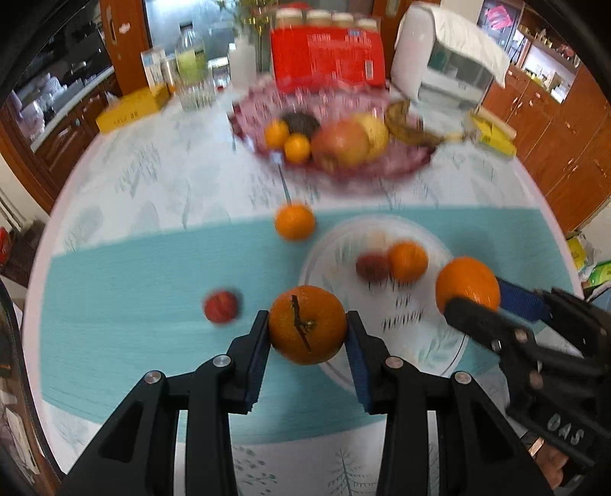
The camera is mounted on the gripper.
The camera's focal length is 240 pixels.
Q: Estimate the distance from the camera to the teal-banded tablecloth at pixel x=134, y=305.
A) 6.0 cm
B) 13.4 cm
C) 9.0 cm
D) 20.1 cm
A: D
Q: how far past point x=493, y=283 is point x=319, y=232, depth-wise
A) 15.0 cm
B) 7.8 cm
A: A
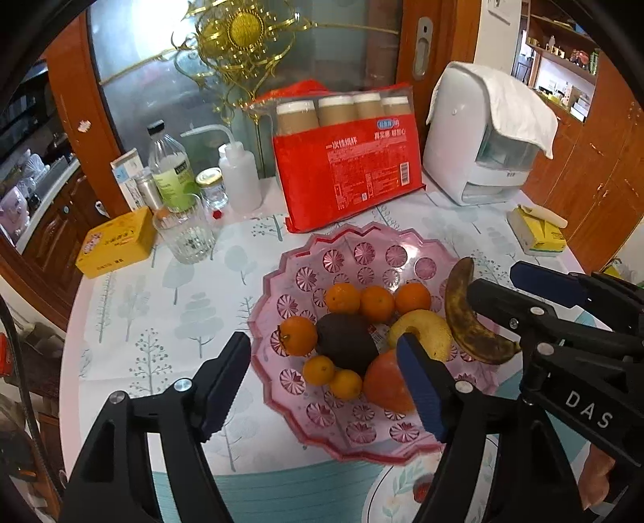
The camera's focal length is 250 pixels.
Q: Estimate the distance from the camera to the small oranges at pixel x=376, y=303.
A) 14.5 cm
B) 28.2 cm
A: B
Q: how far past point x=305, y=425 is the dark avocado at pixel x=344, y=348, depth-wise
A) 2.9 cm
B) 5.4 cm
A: B
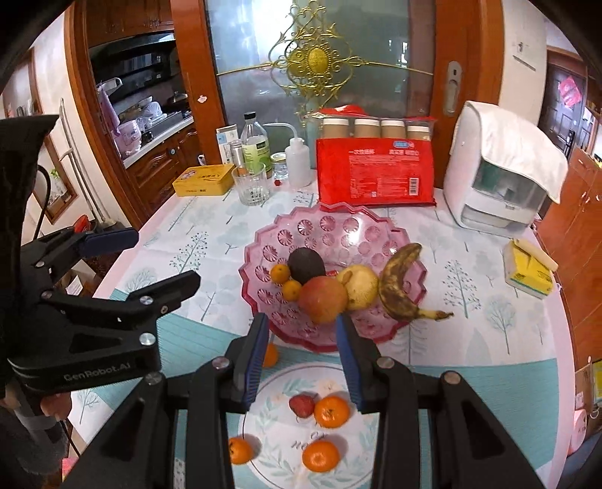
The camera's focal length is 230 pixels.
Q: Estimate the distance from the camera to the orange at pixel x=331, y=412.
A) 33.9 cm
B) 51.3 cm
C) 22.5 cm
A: C
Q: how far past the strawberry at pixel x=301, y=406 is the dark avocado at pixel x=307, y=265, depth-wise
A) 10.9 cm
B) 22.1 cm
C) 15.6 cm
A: A
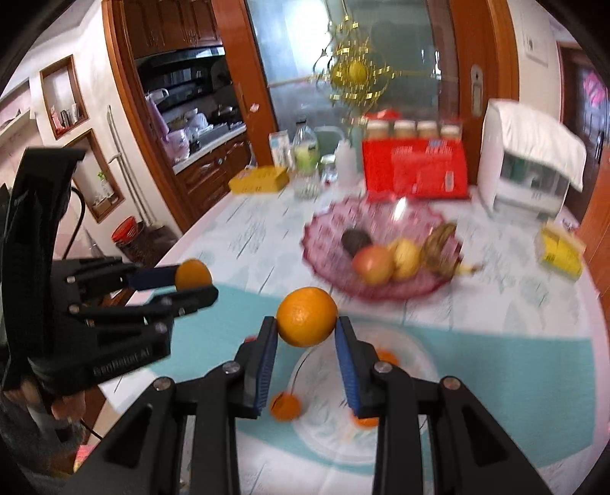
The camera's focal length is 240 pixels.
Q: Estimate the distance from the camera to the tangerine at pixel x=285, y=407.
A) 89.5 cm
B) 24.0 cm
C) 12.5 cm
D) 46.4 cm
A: B
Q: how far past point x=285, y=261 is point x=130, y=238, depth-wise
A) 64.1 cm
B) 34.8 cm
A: A
